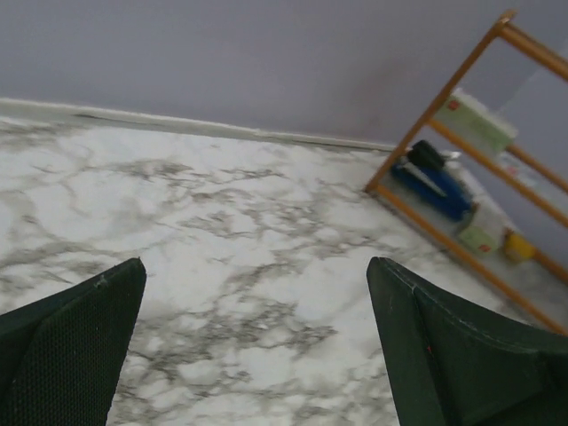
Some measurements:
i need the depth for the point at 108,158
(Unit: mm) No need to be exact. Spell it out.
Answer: Four hundred sixty-three millimetres
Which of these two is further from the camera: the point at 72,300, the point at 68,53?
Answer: The point at 68,53
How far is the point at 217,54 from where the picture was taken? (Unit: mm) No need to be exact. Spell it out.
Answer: Five hundred thirty-one millimetres
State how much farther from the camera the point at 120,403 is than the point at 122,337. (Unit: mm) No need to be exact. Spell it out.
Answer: One hundred seventy-seven millimetres
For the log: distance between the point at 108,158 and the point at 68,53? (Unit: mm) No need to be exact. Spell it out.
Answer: One hundred thirty-five millimetres
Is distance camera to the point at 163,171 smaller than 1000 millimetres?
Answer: Yes
